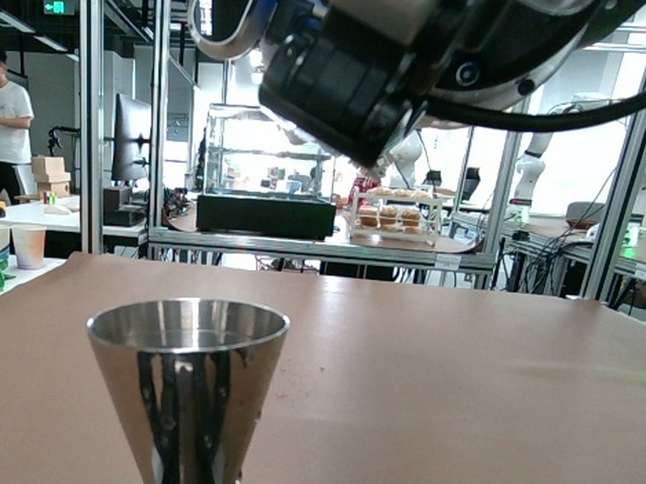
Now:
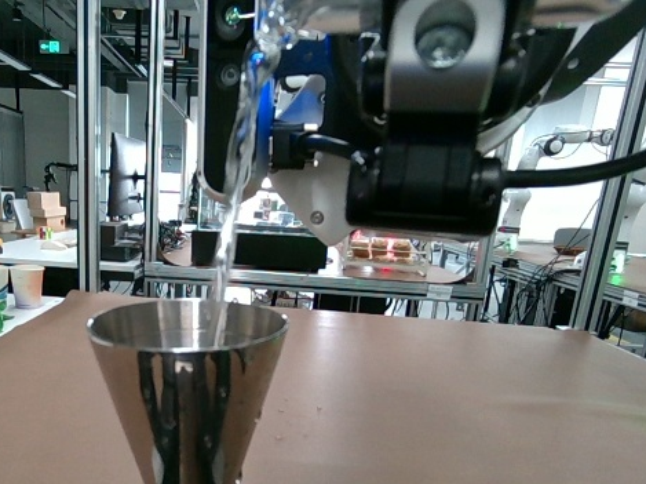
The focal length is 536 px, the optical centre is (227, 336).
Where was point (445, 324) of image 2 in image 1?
[453, 292]
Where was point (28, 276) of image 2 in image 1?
[29, 236]
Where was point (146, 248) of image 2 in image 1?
[151, 214]
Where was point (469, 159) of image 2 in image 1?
moved
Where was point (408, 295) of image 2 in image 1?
[416, 265]
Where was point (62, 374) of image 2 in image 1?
[63, 331]
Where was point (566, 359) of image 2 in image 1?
[576, 327]
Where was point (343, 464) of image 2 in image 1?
[345, 421]
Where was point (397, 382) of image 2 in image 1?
[402, 345]
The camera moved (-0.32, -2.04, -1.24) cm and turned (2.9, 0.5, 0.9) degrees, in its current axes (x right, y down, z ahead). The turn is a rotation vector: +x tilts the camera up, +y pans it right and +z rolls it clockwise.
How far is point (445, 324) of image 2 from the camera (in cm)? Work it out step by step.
Same point in image 1: (453, 292)
Lens distortion: small
With the camera's turn undone = (453, 292) rotated by (-2.9, -0.5, -0.9) degrees = (446, 316)
Disparity in y = 316 − 324 = -8 px, too small to triangulate
Depth by eye ≈ 120.7 cm
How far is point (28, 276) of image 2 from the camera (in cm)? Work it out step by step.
Same point in image 1: (29, 236)
Lens distortion: small
With the camera's turn undone = (29, 236) rotated by (-2.9, -0.5, -0.9) degrees = (24, 267)
Disparity in y = 267 − 276 = -9 px, too small to triangulate
Depth by eye ≈ 116.3 cm
